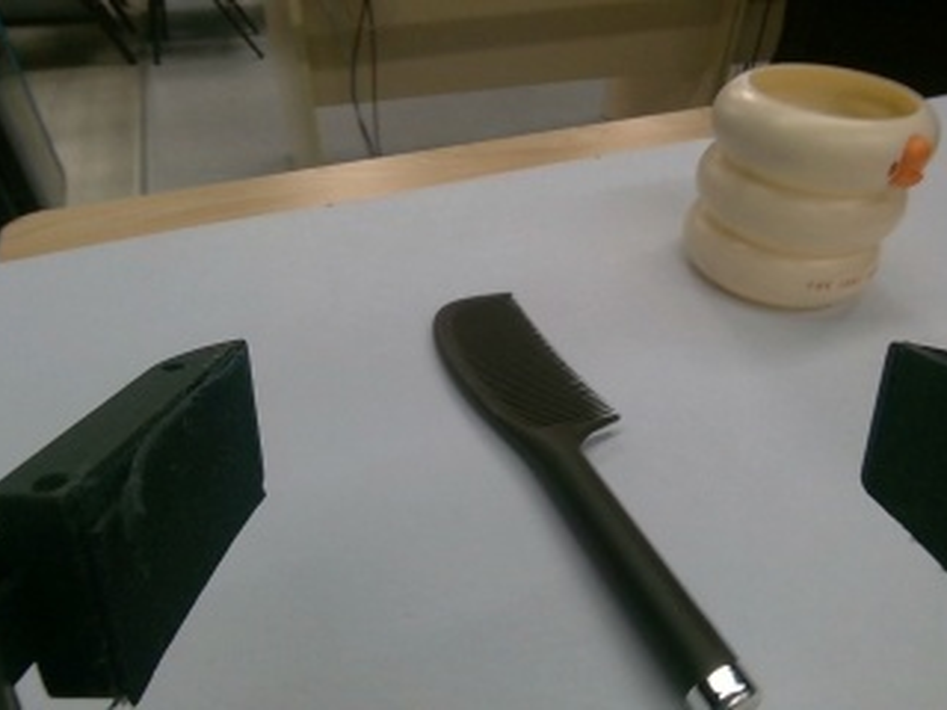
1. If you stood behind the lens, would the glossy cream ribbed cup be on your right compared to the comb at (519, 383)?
yes
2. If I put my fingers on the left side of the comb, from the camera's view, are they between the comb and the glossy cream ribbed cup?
no
